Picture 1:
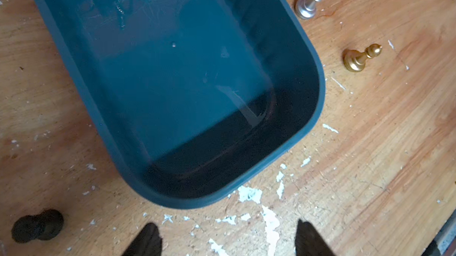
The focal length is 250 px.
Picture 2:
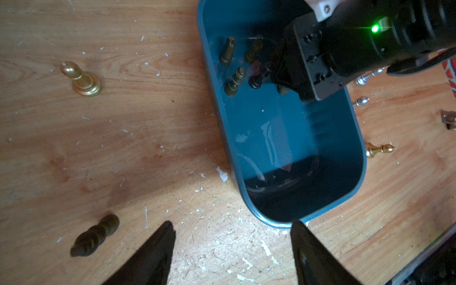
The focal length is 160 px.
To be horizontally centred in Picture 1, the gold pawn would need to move left.
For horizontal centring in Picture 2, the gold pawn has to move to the right.
